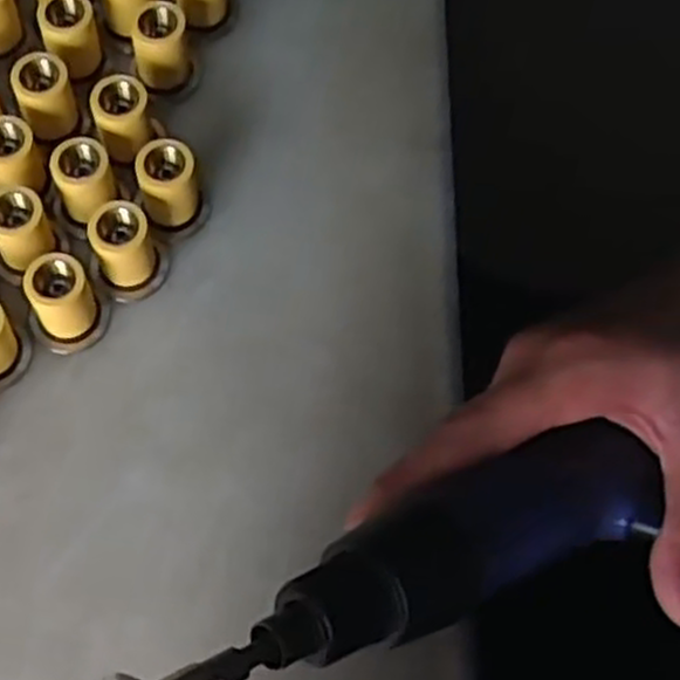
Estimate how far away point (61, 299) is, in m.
0.334
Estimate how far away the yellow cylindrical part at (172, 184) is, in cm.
36.0
